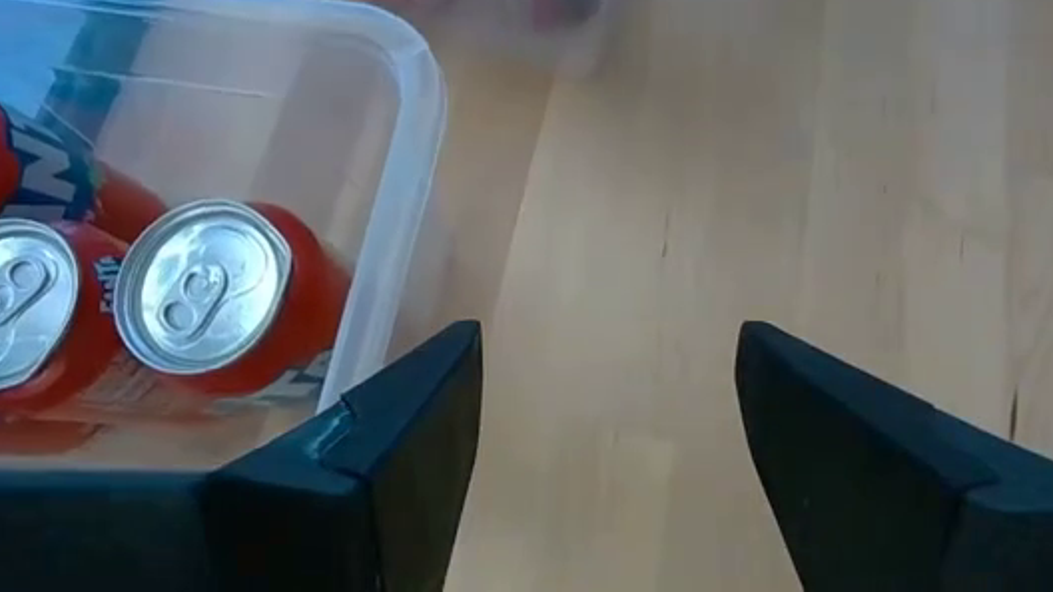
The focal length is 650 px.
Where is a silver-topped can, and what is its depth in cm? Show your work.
Position in the image: (234, 284)
Opposite edges: (203, 393), (255, 204)
Span in pixels = sqrt((255 - 203)**2 + (393 - 204)**2) = 196 px
Real span ~ 5.7 cm
Depth = focal length * real span / span in pixels = 650 * 5.7 / 196 = 18.9 cm
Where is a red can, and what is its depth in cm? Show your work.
Position in the image: (8, 331)
Opposite edges: (52, 418), (60, 223)
Span in pixels = sqrt((60 - 52)**2 + (418 - 223)**2) = 195 px
Real span ~ 6.0 cm
Depth = focal length * real span / span in pixels = 650 * 6.0 / 195 = 20.0 cm
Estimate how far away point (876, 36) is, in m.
0.345
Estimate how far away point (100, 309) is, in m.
0.193
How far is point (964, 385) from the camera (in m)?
0.289
